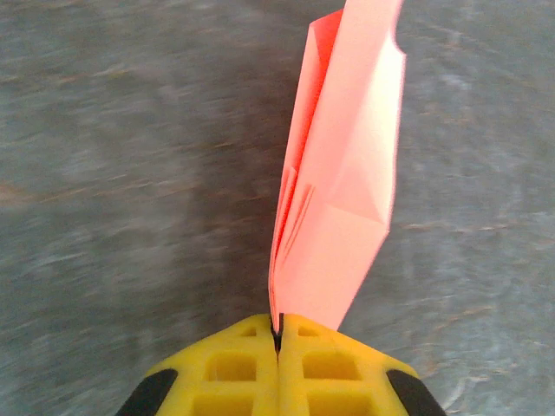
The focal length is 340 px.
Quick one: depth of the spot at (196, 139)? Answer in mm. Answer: 119 mm.
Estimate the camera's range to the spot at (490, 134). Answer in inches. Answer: 8.8 in.
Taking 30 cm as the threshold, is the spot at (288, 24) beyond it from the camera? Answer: Nope.
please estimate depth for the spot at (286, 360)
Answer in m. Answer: 0.068 m.
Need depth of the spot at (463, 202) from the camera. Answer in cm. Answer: 20.0 cm.
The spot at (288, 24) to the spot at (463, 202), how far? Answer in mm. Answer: 141 mm.
